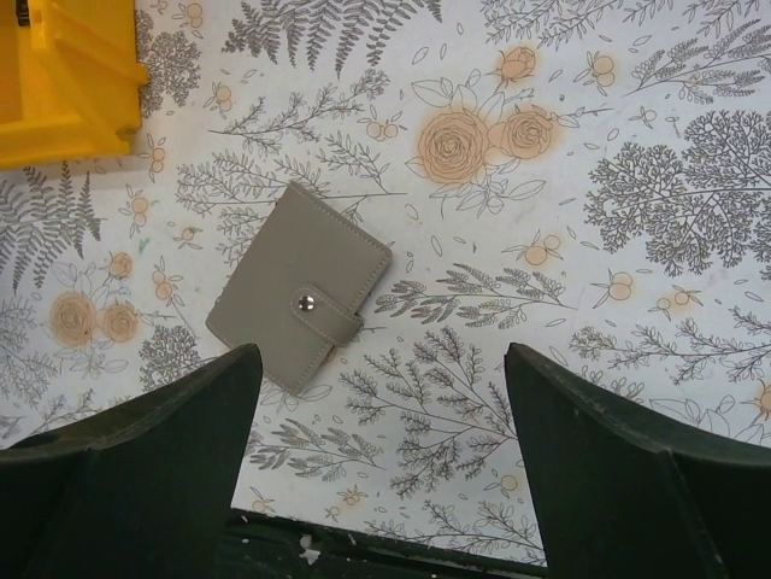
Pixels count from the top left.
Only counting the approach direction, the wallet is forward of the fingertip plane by 10.2 cm.
